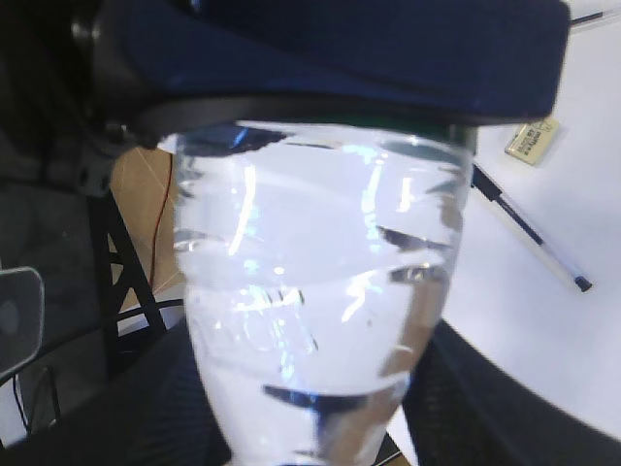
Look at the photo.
In a horizontally flipped copy of this image, which side of the eraser near x=529, y=145 would the bottle near x=317, y=232 be on, left or right?
Right.
If the gripper were lined up over the pen near x=483, y=183 but meant to reach the bottle near x=317, y=232, which way should it shift in the image, left or right?
Left.
If the rule is 'grab the bottle near x=317, y=232 unless it is farther from the camera than the eraser near x=529, y=145', should the bottle near x=317, y=232 be grabbed?
Yes.
To get the bottle near x=317, y=232 sharp after focusing on the pen near x=483, y=183, would the focus have to move farther out?
No.
